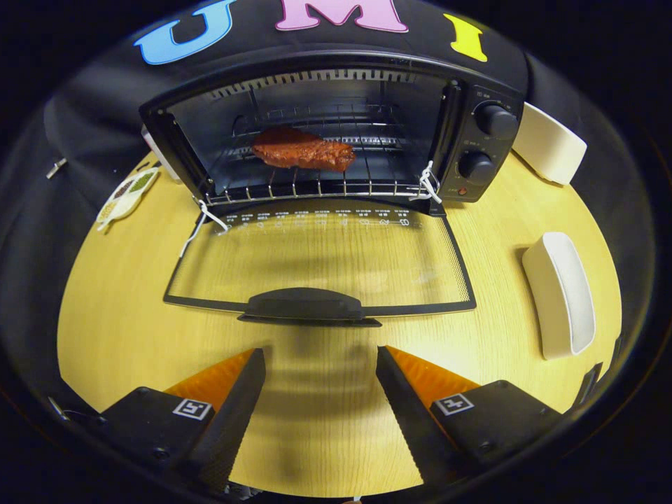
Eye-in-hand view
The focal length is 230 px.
How do the point at 182,179 and the point at 233,129 compare, which is closer to the camera? Answer in a sentence. Pretty sure it's the point at 182,179.
Find the depth of the point at 127,233. Use millimetres. Tell me briefly. Approximately 268 mm.
Say the depth of the point at 301,282. Use millimetres. Answer in a sentence. I'd say 209 mm.
What is the range offset of the point at 356,246 behind the point at 241,362? Use millimetres. Tell me briefly. by 107 mm
From where this photo was taken, how far away is the point at 138,177? Use millimetres. Tell me briefly. Somewhere near 325 mm.
Quick check: how far is the point at 356,246 from the point at 182,179? Use millimetres. Answer in a sentence. The distance is about 200 mm.
Could you work out the distance between the point at 301,282 and the point at 127,233? Use millimetres. Tell me briefly. About 332 mm, straight-line.
